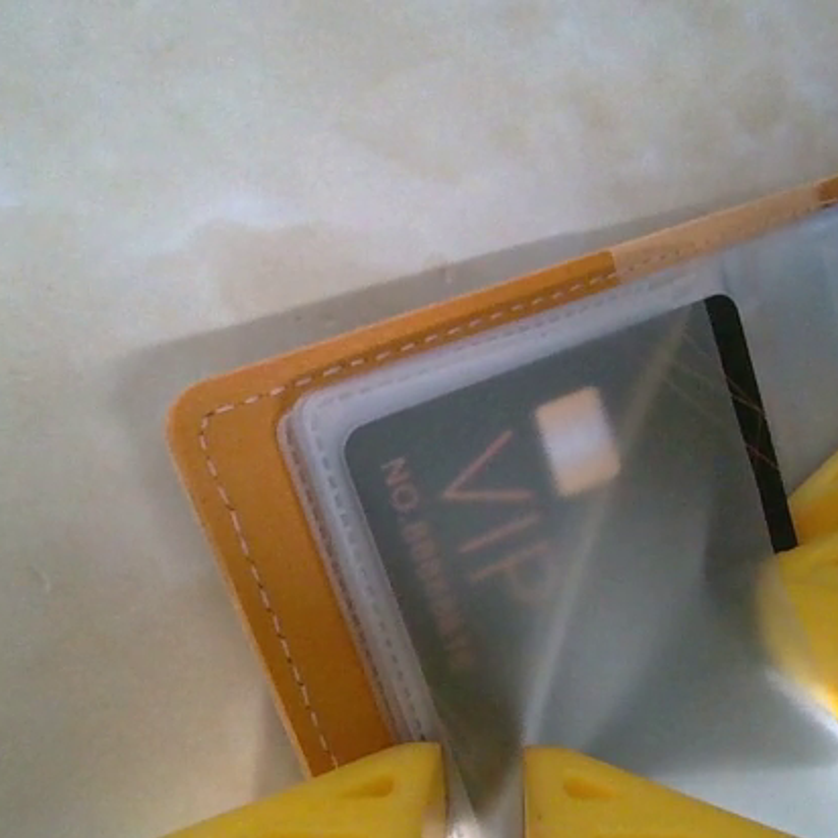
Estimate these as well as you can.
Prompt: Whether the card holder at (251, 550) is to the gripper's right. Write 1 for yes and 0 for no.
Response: 0

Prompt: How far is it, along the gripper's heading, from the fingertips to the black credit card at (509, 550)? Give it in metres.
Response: 0.013

